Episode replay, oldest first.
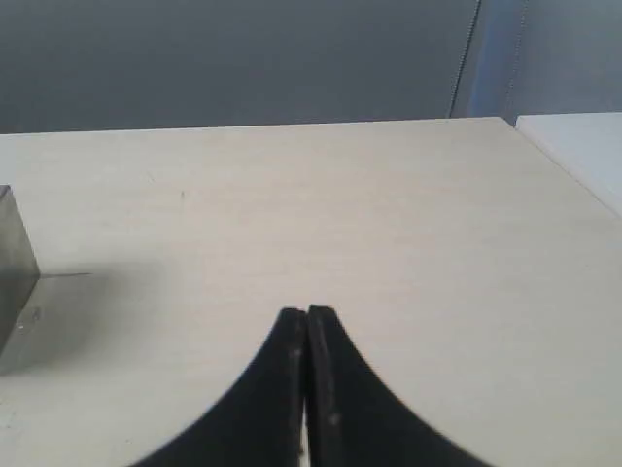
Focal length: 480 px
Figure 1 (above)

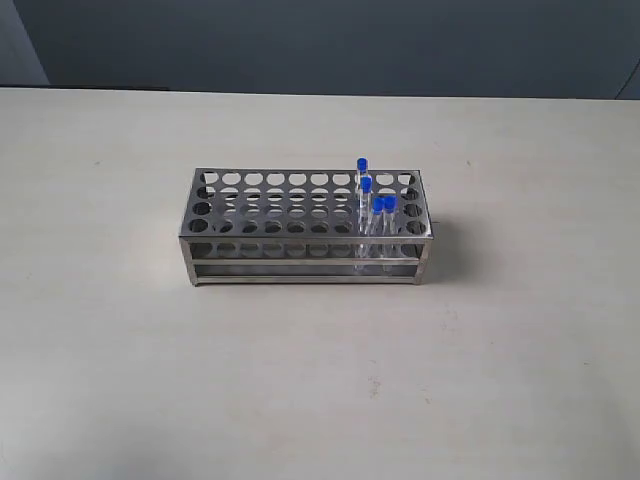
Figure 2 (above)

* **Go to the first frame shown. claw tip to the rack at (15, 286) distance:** 31.9 cm
